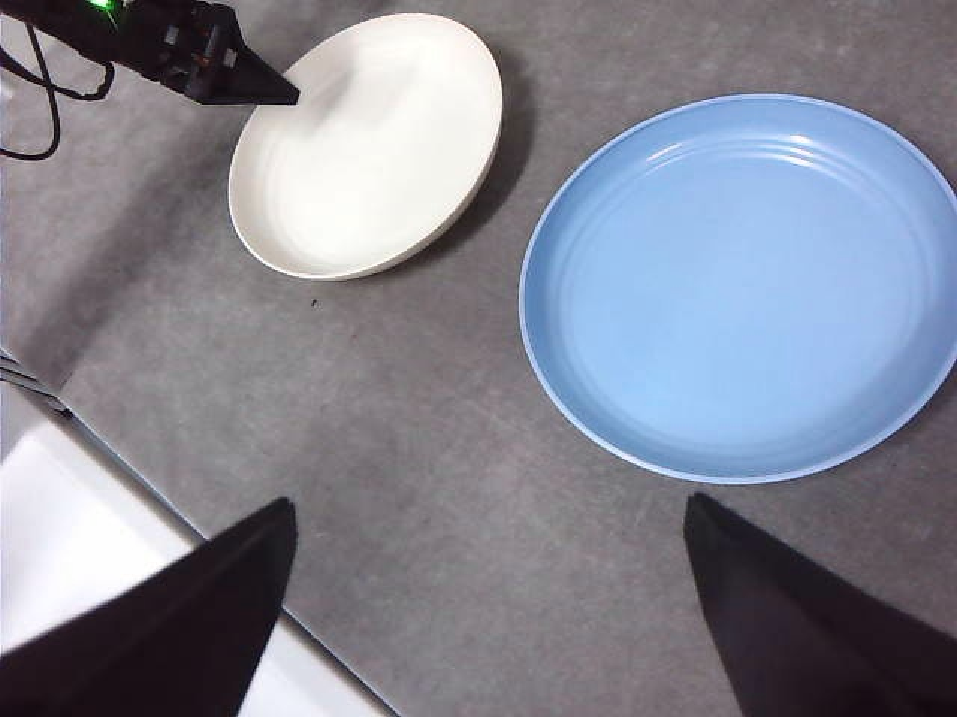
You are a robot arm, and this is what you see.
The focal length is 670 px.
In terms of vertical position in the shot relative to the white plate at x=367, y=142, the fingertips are further down.
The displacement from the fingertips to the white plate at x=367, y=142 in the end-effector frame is 3.3 inches to the left, 1.6 inches up and 14.9 inches forward.
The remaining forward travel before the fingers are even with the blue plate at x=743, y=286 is 8.6 inches.
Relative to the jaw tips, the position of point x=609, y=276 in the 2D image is higher.
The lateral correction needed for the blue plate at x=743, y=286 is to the right.
